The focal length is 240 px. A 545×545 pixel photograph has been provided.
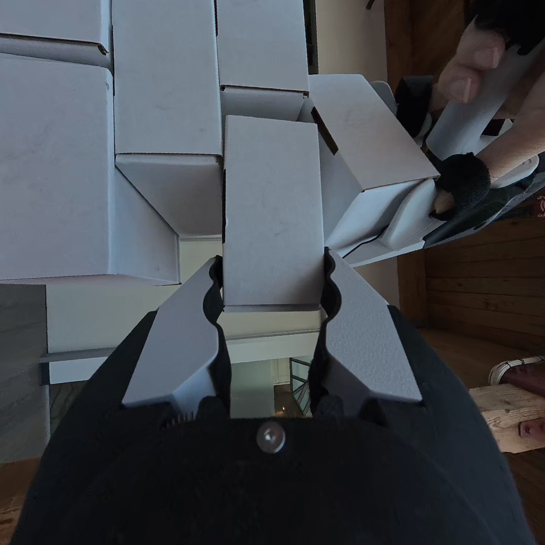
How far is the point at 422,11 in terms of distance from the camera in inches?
90.46

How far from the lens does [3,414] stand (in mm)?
1537

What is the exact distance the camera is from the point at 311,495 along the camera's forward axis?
42 mm

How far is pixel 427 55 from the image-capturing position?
2.283 metres

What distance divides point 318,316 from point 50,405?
7.836 feet

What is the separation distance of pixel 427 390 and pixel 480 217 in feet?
0.501

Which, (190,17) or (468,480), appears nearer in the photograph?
(468,480)

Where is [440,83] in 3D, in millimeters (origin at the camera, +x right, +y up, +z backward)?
(98, 110, -137)

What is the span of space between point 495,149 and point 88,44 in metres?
0.217

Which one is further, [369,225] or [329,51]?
[329,51]

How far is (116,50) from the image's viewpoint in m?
0.125

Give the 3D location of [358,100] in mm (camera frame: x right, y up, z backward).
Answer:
(57, 114, -155)

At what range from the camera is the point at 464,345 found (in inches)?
68.82

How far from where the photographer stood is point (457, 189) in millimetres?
133

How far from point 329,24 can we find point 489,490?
342.8 centimetres

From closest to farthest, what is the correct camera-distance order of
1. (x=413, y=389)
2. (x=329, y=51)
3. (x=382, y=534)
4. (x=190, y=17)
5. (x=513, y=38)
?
(x=382, y=534)
(x=413, y=389)
(x=513, y=38)
(x=190, y=17)
(x=329, y=51)

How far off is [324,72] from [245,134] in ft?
9.618

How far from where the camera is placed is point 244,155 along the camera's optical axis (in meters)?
0.124

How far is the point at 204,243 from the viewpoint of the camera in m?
2.154

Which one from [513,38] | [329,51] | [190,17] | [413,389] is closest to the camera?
[413,389]

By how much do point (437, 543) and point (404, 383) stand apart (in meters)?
0.031

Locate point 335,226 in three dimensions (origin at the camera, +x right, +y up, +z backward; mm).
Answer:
(40, 30, -151)

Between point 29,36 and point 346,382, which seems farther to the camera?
point 29,36
